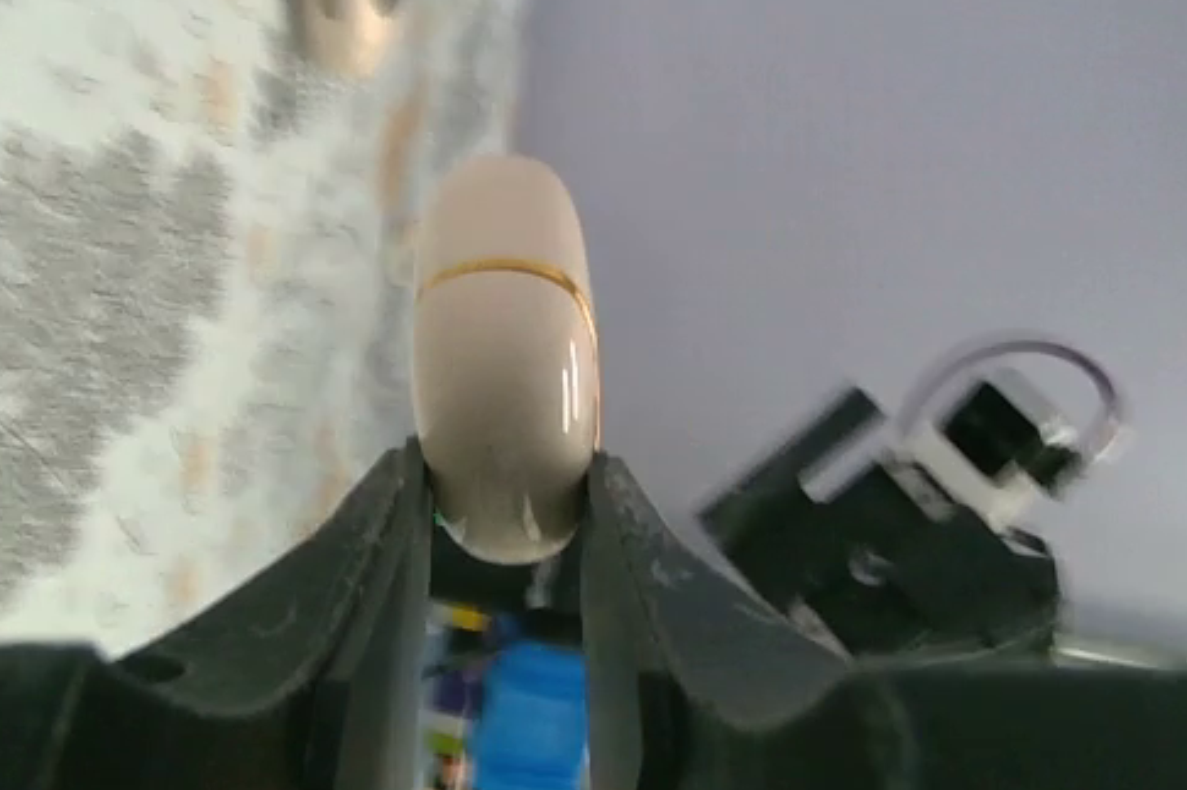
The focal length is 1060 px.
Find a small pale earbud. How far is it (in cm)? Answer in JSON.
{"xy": [507, 321], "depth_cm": 12.1}
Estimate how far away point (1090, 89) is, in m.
0.77
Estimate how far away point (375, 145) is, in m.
0.39
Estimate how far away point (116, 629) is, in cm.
23.9
